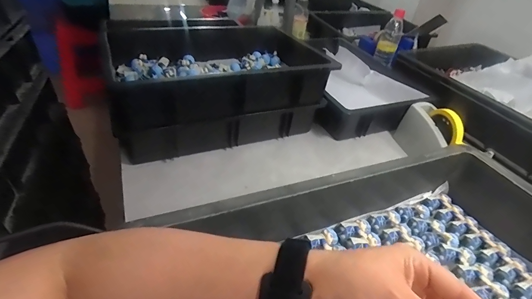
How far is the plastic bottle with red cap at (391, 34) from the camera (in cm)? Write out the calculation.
Opposite edges: (401, 8), (380, 61)
Real size: about 19.2 cm
Size in the image = sqrt((401 - 380)^2 + (61 - 8)^2) = 57 px
Focal length: about 300 px
Distance from the camera = focal length * real size / size in the image = 300 * 19.2 / 57 = 101.1 cm
